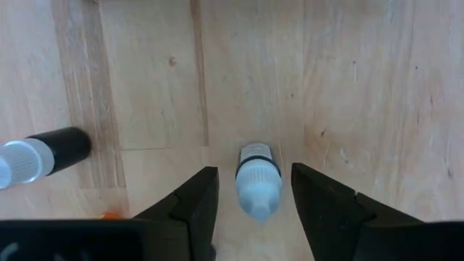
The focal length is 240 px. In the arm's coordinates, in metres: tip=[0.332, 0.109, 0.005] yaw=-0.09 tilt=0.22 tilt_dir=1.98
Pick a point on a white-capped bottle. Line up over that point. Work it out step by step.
White-capped bottle: pixel (257, 177)
Where the gripper would land: (255, 171)
Gap right in the picture ≈ 0.001 m
Gap up in the picture ≈ 0.005 m (measured parallel to the ground, though from here the point appears below the landing spot)
Picture right, in the arm's axes = (cos(yaw), sin(yaw)) = (cos(-0.09), sin(-0.09)) = (0.996, -0.090)
Picture up, in the arm's axes = (-sin(yaw), cos(yaw)) = (0.090, 0.996)
Move = gap right × picture right + gap up × picture up = 0.001 × (0.996, -0.090) + 0.005 × (0.090, 0.996) = (0.001, 0.005) m
New position = tip + move = (0.332, 0.109) + (0.001, 0.005) = (0.333, 0.114) m
Length of the move = √(0.001² + 0.005²) = 0.005 m
Lined up already (within 0.02 m)? 0.005 < 0.02, so yes
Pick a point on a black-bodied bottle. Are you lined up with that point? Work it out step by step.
Black-bodied bottle: pixel (43, 156)
Where the gripper would land: (255, 171)
Gap right in the picture ≈ -0.085 m
Gap up in the picture ≈ 0.010 m
Picture right, in the arm's axes = (cos(yaw), sin(yaw)) = (cos(-0.09), sin(-0.09)) = (0.996, -0.090)
Picture up, in the arm's axes = (-sin(yaw), cos(yaw)) = (0.090, 0.996)
Move = gap right × picture right + gap up × picture up = -0.085 × (0.996, -0.090) + 0.010 × (0.090, 0.996) = (-0.084, 0.018) m
New position = tip + move = (0.332, 0.109) + (-0.084, 0.018) = (0.248, 0.127) m
Length of the move = √((-0.084)² + 0.018²) = 0.086 m
Lined up (within 0.02 m)? 0.086 ≥ 0.02, so no
